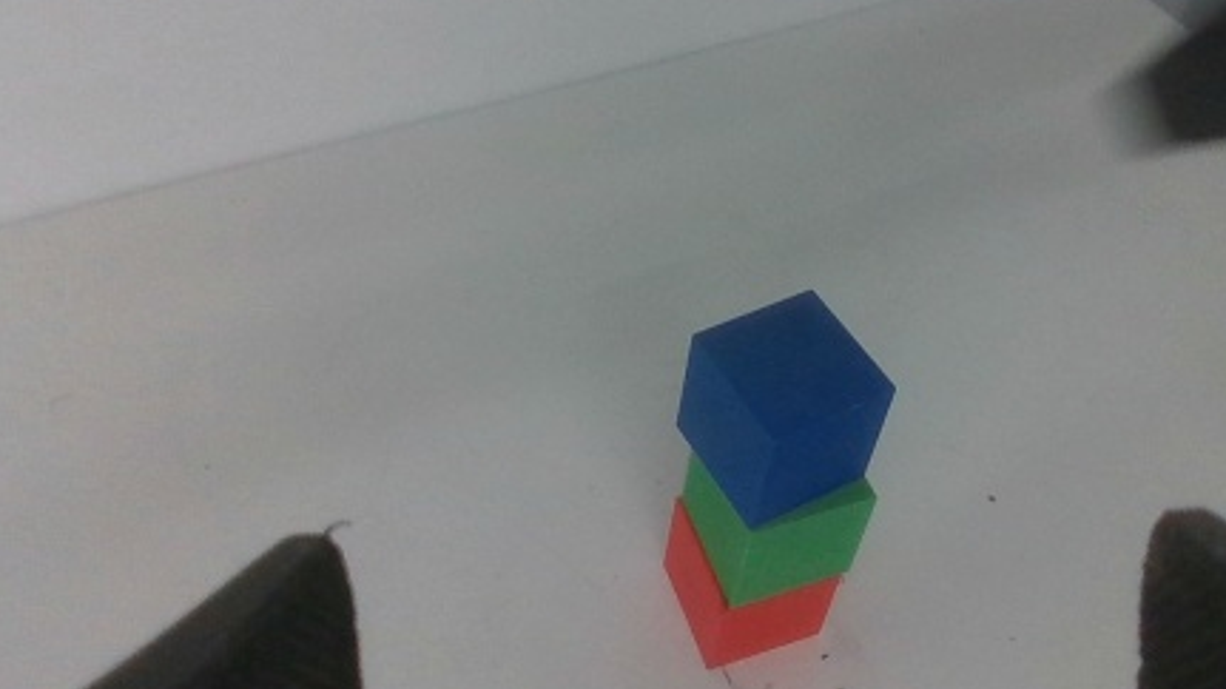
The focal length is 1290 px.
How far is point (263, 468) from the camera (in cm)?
55.5
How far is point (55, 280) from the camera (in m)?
0.61
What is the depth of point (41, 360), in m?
0.58
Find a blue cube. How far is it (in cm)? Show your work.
Position in the image: (783, 397)
Opposite edges: (727, 323), (842, 486)
Apparent size = sqrt((842 - 727)^2 + (486 - 323)^2) = 199 px
Actual size ≈ 7.0 cm
Distance = focal length * actual size / apparent size = 1290 * 7.0 / 199 = 45.4 cm
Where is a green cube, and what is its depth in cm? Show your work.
Position in the image: (792, 553)
Opposite edges: (699, 529), (854, 550)
Apparent size = sqrt((854 - 699)^2 + (550 - 529)^2) = 156 px
Actual size ≈ 5.8 cm
Distance = focal length * actual size / apparent size = 1290 * 5.8 / 156 = 48.0 cm
